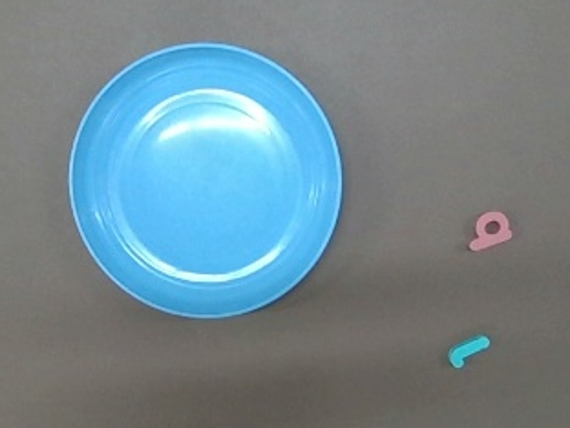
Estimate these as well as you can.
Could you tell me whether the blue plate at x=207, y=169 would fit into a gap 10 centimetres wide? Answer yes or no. No
